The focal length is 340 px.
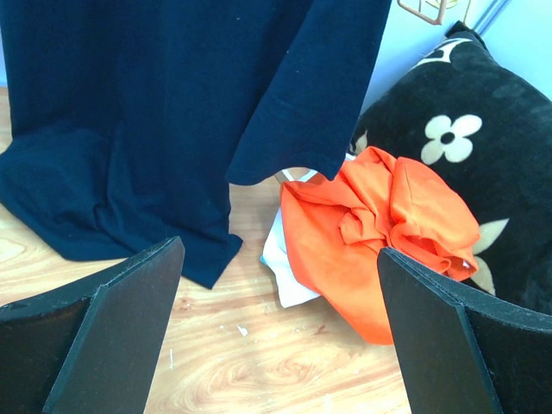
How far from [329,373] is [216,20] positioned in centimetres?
42.8

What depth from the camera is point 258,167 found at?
1.025 feet

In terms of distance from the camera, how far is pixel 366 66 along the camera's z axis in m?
0.260

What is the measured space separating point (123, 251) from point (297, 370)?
273 millimetres

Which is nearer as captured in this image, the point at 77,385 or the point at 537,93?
the point at 77,385

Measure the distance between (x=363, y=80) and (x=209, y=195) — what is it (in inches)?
9.58

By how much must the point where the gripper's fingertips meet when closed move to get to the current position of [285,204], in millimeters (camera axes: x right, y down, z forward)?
(7, -25, 299)

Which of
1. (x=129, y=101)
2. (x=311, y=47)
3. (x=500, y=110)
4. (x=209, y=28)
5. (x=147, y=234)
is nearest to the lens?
(x=311, y=47)

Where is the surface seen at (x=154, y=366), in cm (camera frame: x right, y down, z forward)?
(-4.6, 5.7, 12.2)

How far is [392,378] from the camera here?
0.474 meters

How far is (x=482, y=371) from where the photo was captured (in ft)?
0.236

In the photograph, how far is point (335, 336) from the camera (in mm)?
482

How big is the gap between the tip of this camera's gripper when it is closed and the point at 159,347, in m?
0.061

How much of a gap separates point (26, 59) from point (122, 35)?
13.1 cm

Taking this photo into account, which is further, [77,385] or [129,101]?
[129,101]

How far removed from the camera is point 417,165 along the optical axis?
0.524m

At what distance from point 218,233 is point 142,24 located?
268mm

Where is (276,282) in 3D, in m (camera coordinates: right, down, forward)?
(-0.007, 0.108, 0.504)

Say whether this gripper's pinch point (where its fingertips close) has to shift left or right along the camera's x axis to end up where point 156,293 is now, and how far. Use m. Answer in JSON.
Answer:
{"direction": "left", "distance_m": 0.044}

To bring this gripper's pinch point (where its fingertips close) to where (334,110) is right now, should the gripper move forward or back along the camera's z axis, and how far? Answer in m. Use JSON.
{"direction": "forward", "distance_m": 0.133}

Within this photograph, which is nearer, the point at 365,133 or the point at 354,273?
the point at 354,273

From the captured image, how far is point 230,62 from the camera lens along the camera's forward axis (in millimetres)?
314

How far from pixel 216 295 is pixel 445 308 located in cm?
39.8

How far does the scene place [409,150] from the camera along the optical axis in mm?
686

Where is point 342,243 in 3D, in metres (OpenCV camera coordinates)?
(0.081, 0.044, 0.442)

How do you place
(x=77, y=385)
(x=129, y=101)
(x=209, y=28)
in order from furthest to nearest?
(x=129, y=101), (x=209, y=28), (x=77, y=385)

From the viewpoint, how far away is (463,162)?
0.604 meters
